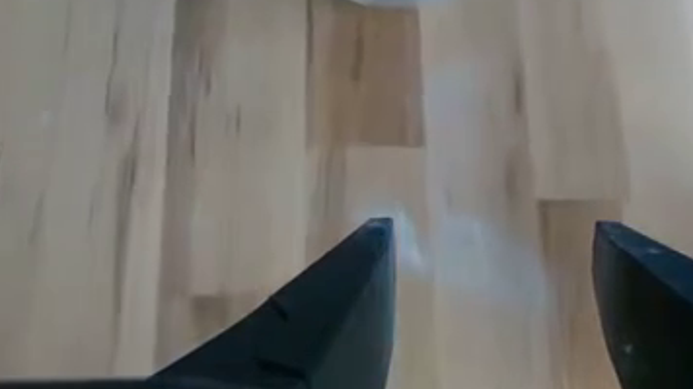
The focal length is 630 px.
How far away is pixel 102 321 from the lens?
0.20 metres

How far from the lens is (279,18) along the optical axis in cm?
22.9

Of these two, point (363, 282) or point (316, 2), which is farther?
point (316, 2)

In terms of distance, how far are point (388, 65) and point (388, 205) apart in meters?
0.05

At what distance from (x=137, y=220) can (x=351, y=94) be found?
0.08m

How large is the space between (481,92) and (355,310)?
180mm

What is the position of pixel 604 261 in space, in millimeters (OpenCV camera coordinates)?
(41, 11, 96)

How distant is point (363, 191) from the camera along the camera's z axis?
0.731 feet

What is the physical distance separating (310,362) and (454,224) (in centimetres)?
16.8

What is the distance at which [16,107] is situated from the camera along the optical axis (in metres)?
0.20

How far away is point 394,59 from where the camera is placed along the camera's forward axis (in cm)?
23.6

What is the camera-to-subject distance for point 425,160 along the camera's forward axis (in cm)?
23.0

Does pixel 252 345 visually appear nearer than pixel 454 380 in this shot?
Yes

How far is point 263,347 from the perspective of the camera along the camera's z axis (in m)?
0.07

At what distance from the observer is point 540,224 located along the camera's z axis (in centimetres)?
23.5

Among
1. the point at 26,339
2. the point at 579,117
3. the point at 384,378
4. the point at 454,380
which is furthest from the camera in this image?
the point at 579,117

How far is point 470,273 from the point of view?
225 millimetres

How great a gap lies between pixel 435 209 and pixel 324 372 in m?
0.16

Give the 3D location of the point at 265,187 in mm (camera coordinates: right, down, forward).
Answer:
(-26, -3, 216)

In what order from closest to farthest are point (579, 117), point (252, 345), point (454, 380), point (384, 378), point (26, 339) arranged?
point (252, 345) < point (384, 378) < point (26, 339) < point (454, 380) < point (579, 117)

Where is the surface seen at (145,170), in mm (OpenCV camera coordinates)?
(-62, -8, 209)

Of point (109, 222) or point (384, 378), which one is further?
point (109, 222)

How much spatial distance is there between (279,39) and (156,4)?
0.04 m
